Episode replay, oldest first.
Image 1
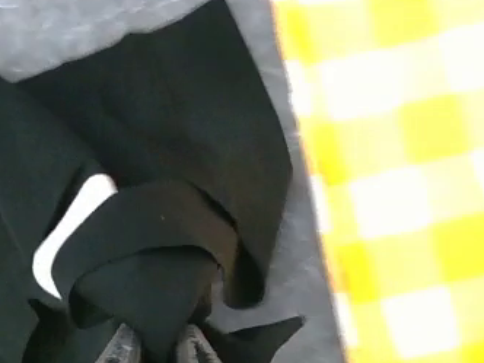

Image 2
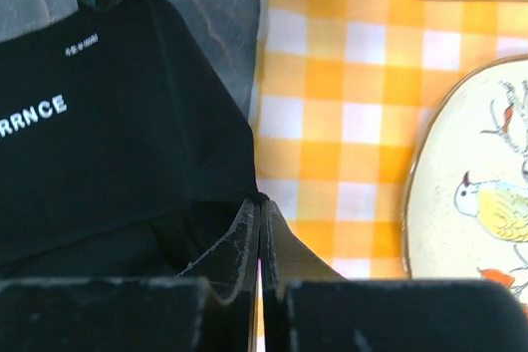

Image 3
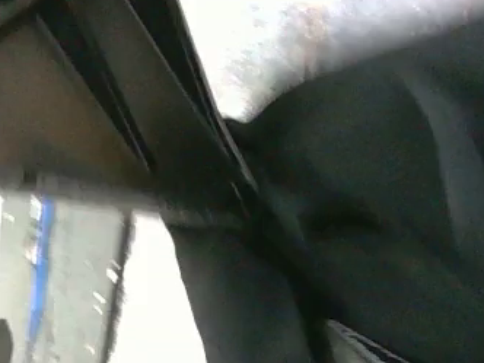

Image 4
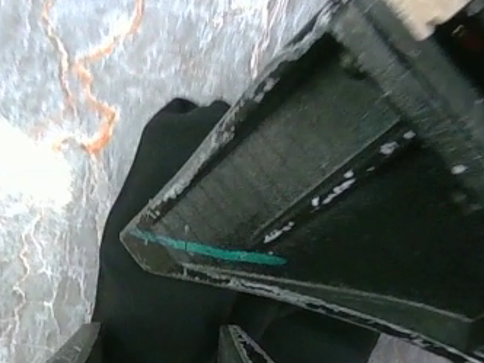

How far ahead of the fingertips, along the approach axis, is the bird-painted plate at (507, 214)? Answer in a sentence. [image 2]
Along the gripper's pointing direction, the bird-painted plate at (507, 214) lies ahead of the fingertips by 0.055 m.
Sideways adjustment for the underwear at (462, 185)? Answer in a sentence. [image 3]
The left-right offset of the underwear at (462, 185) with respect to the end effector is 0.064 m right.
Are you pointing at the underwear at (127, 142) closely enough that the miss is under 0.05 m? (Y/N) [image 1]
Y
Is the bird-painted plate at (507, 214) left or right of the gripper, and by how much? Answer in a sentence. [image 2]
The side offset from the fingertips to the bird-painted plate at (507, 214) works out to 0.163 m right.
